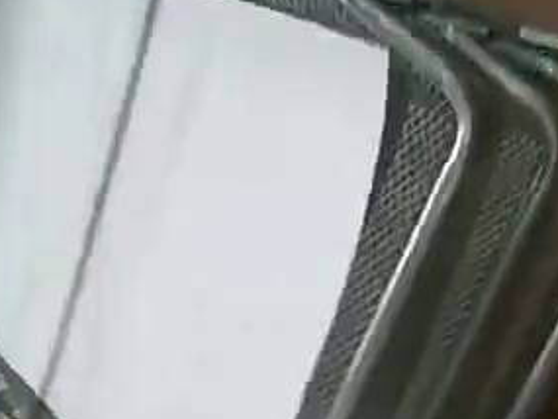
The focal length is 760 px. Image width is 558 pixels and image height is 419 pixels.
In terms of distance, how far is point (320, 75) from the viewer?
0.249 meters

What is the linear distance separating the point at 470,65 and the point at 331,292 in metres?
0.087

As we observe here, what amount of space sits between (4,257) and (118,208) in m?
0.103

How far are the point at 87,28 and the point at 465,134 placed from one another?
0.650 ft

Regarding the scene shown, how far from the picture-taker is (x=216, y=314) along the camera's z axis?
289 mm

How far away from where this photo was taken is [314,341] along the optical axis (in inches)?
10.08

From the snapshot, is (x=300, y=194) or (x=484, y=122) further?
(x=300, y=194)

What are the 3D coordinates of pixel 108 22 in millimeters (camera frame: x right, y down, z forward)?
(-75, -82, 334)

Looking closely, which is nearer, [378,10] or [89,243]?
[378,10]

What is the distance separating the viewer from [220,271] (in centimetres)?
28.8

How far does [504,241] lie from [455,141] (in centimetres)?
6.0

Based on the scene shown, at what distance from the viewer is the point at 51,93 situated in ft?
1.202

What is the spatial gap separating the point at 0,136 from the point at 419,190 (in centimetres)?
25.5

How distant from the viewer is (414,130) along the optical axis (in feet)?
0.765

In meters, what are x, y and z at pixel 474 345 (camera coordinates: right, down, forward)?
(0.074, 0.052, 0.288)

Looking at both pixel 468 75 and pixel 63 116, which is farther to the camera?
pixel 63 116

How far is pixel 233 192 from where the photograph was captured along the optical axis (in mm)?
283

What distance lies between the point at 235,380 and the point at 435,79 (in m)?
0.133

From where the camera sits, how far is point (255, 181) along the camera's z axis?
0.275 m

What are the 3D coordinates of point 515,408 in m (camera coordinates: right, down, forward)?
(0.104, 0.088, 0.333)

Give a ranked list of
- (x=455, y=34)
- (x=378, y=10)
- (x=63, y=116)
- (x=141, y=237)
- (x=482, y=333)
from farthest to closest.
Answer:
(x=63, y=116) → (x=141, y=237) → (x=482, y=333) → (x=455, y=34) → (x=378, y=10)

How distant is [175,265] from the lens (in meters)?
0.306

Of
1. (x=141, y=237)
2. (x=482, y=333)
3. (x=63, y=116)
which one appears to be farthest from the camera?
(x=63, y=116)
